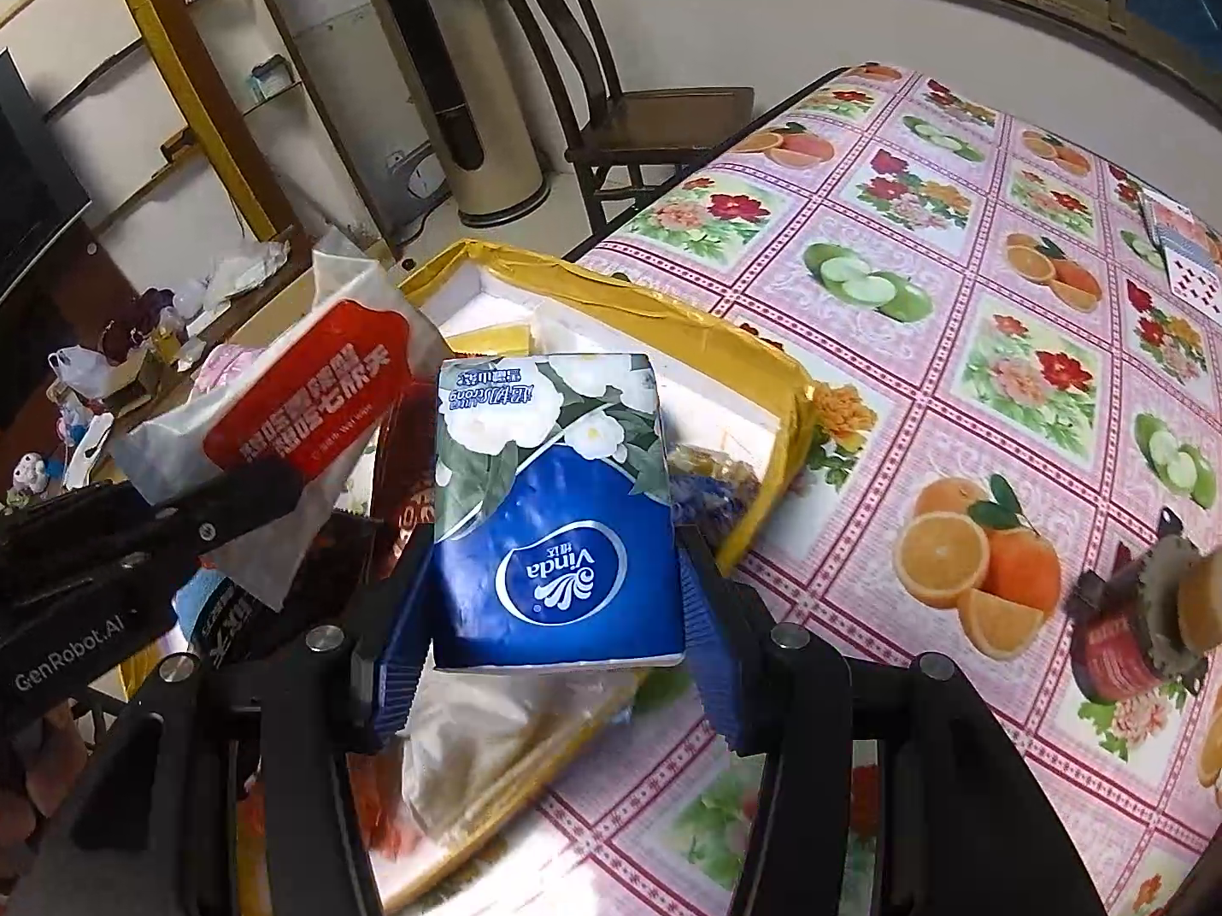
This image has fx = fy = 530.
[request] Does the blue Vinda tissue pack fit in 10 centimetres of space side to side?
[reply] Yes.
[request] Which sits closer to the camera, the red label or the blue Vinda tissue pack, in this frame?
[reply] The blue Vinda tissue pack.
